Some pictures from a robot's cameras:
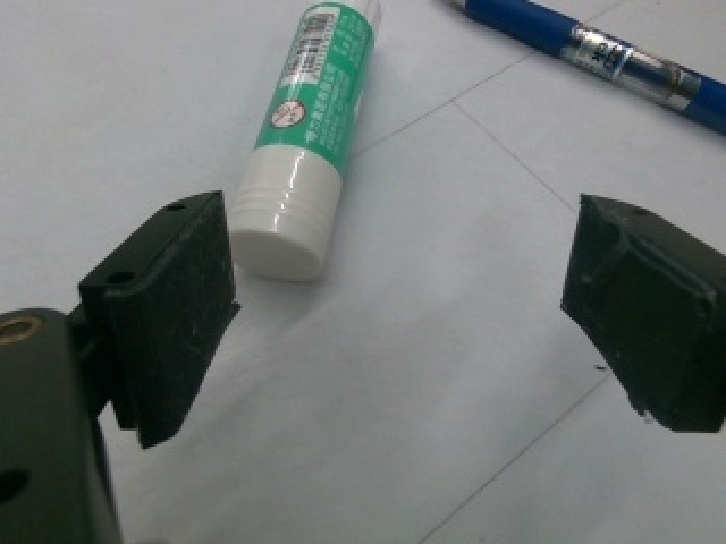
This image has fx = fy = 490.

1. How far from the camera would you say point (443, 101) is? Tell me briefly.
Somewhere near 16.1cm.
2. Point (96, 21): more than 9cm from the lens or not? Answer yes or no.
Yes.
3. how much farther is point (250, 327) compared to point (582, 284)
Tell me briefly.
Point (250, 327) sits 2.7cm further back.
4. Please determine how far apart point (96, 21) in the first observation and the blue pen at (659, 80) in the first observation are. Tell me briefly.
19.8cm or so.
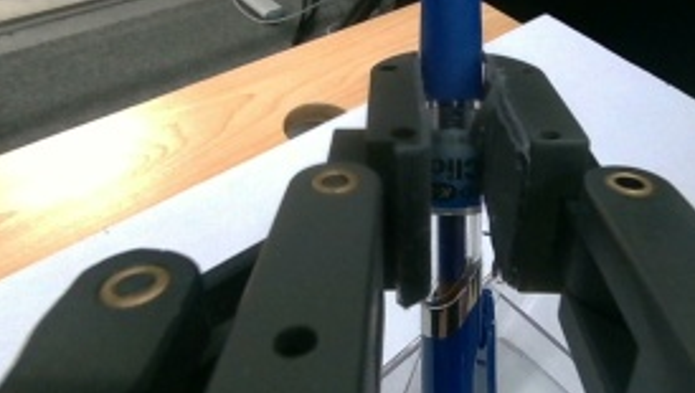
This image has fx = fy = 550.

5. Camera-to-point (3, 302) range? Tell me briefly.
Roughly 24.8cm.
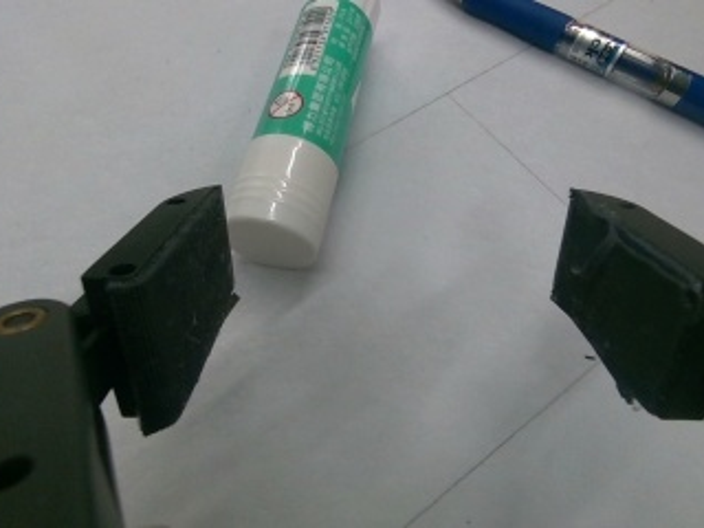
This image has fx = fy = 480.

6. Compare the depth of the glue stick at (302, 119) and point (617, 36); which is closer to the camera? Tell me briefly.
It's the glue stick at (302, 119).
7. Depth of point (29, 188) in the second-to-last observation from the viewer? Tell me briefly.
31.5cm.
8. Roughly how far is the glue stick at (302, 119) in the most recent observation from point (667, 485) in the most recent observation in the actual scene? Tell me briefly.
My estimate is 12.3cm.
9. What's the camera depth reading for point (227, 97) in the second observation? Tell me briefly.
Point (227, 97) in the second observation sits about 38.1cm away.
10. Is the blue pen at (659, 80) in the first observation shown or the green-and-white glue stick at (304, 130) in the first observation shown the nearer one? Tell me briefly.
I'd say the green-and-white glue stick.
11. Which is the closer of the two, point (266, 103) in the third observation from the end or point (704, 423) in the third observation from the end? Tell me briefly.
I'd say point (704, 423) in the third observation from the end.
